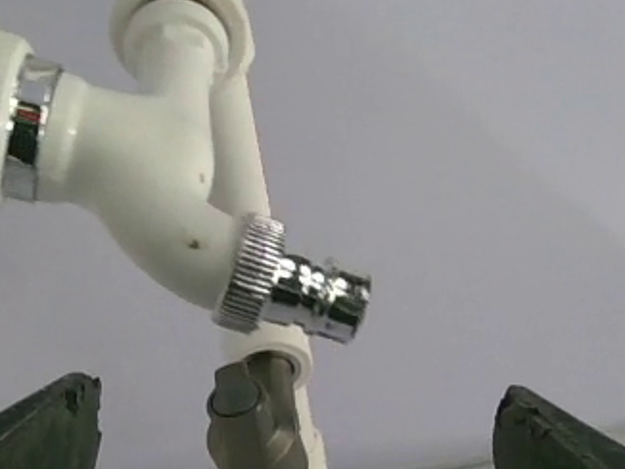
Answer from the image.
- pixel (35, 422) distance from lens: 4.3 inches
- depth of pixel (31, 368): 25.9 inches
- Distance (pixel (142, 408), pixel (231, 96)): 19.2 inches
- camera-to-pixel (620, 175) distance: 25.5 inches
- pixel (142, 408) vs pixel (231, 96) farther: Pixel (142, 408)
